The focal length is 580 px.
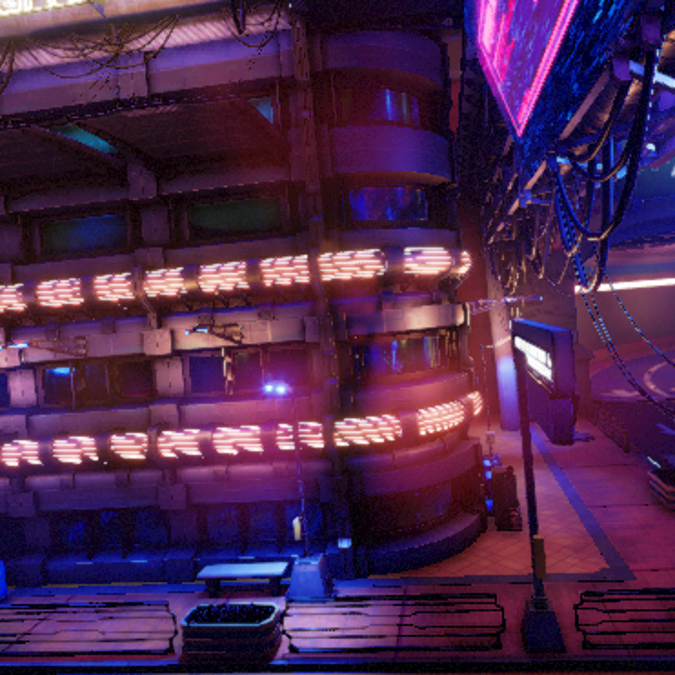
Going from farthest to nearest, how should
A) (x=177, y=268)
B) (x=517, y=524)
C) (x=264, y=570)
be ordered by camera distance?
(x=517, y=524)
(x=177, y=268)
(x=264, y=570)

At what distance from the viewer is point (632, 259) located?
203 feet

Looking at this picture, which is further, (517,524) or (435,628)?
(517,524)

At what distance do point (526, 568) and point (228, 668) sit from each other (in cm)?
841

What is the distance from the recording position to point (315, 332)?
17.0m

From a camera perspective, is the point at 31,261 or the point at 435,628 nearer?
the point at 435,628

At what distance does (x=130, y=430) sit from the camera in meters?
18.4

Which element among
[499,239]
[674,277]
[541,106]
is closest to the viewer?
[541,106]

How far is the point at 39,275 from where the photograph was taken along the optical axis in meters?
18.7

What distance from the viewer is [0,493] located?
63.6 feet

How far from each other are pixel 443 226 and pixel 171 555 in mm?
13455

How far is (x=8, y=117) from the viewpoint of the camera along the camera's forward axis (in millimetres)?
18699

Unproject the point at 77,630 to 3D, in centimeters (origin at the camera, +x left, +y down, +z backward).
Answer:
(625, 709, -1485)

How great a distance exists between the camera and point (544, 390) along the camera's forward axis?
8.48 m

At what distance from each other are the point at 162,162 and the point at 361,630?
13.8 m

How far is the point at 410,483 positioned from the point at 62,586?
37.2 ft

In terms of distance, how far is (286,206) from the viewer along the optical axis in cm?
1759

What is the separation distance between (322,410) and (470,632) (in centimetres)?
684

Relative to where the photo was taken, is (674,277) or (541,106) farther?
(674,277)

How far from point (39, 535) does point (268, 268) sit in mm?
11775

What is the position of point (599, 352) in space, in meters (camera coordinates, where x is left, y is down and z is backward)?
(-28.58, 1.50, -61.37)

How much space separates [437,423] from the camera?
1689 cm

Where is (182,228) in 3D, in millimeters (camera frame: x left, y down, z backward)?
(4699, -3406, -18247)
